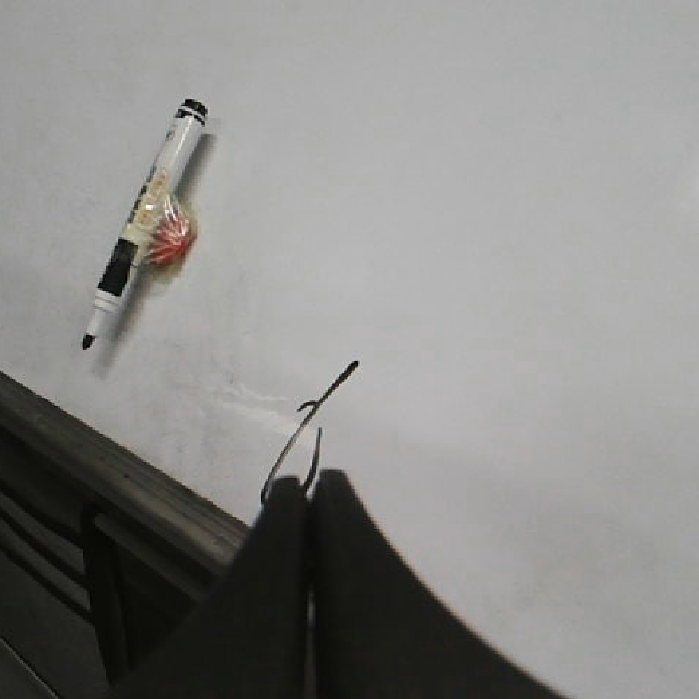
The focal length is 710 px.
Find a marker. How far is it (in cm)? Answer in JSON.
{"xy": [185, 130], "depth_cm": 36.3}
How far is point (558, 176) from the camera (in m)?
0.285
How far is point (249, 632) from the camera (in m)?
0.070
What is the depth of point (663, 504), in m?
0.239
